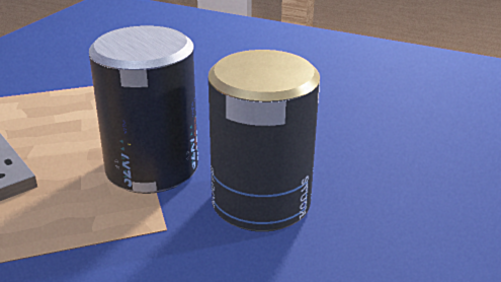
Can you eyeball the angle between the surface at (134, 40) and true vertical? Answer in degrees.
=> 90°
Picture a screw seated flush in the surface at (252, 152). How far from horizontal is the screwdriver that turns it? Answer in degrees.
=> 0°
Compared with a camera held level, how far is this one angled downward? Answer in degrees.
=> 32°
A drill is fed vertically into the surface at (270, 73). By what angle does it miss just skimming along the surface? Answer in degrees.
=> 90°
